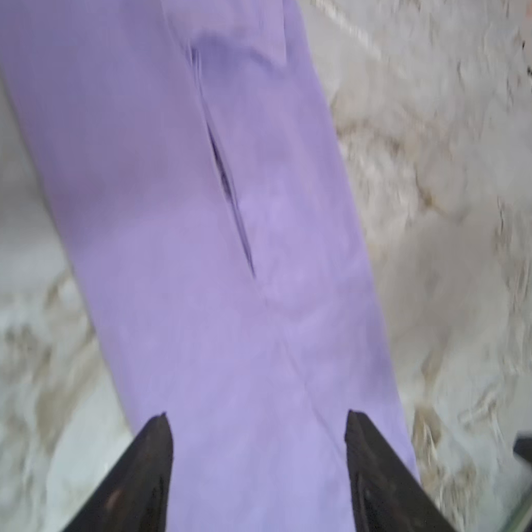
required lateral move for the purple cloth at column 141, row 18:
Left
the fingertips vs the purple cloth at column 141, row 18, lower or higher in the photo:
Lower
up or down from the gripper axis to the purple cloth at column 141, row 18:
Up
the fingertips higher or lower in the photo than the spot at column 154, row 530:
Higher
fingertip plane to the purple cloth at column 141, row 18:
0.181 m
